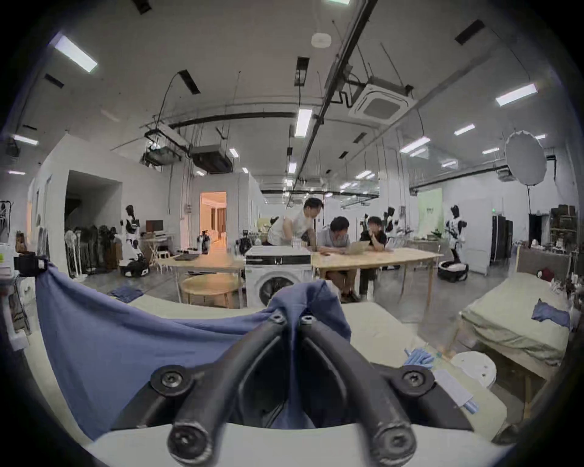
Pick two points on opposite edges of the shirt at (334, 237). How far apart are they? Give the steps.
Real size ≈ 45.5 cm
Edges: (317, 236), (349, 239)
Size in the image = sqrt((349 - 317)^2 + (239 - 236)^2) = 32 px
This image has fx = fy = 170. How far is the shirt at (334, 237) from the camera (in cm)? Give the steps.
Depth = focal length * real size / size in the image = 170 * 45.5 / 32 = 241.7 cm
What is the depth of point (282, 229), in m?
2.25
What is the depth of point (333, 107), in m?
5.08
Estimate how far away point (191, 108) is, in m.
4.40
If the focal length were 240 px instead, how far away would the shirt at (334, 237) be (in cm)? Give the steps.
Depth = focal length * real size / size in the image = 240 * 45.5 / 32 = 341.2 cm
